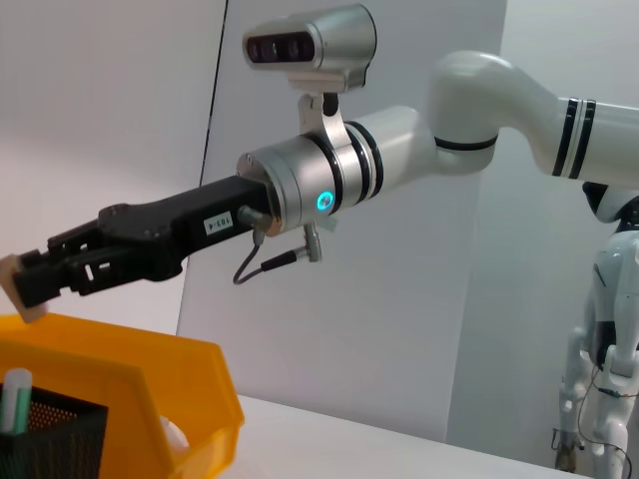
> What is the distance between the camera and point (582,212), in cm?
Looks like 242.2 centimeters.
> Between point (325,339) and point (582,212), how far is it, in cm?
Approximately 189.5 centimeters.
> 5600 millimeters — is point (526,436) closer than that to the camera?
yes
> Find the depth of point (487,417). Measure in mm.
Approximately 2488 millimeters.
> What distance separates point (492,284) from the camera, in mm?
Point (492,284) sits about 2512 millimeters away.
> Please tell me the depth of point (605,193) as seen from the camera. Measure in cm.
Point (605,193) sits about 197.4 centimeters away.
